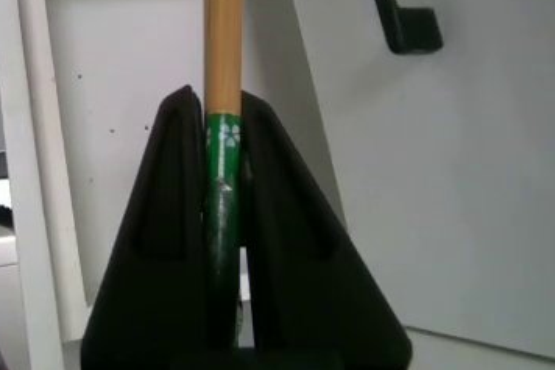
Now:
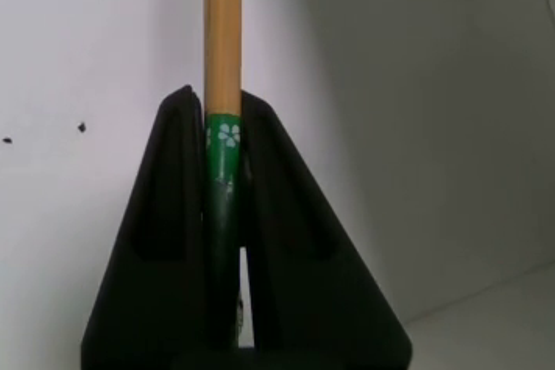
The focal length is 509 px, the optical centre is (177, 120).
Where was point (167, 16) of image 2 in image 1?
[199, 72]
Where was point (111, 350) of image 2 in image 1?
on the gripper
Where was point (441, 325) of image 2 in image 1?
hidden
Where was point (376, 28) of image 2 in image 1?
[309, 82]
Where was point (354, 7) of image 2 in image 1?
[298, 70]
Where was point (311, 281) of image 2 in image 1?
on the gripper
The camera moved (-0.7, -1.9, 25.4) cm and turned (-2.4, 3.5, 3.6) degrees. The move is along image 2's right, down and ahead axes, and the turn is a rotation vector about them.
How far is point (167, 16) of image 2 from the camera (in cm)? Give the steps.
In image 1: (199, 72)
Lens distortion: small
Corrected for the turn = (199, 72) rotated by (2.4, -3.5, -3.6) degrees = (164, 50)
Parallax in y = 50 - 16 = 34 px
Pixels from centre = 50 - 120 = -70 px
Depth = (focal length * move down - pixels from centre * move ahead) / parallax = (509 * (-1.9) - (-70) * 25.4) / 34 = (-967.1 - (-1778)) / 34 = 810.9 / 34 = 23.8 cm
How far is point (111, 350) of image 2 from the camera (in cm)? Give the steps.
In image 1: it moves with the camera, so can't triangulate
Estimated depth ≈ 6.7 cm
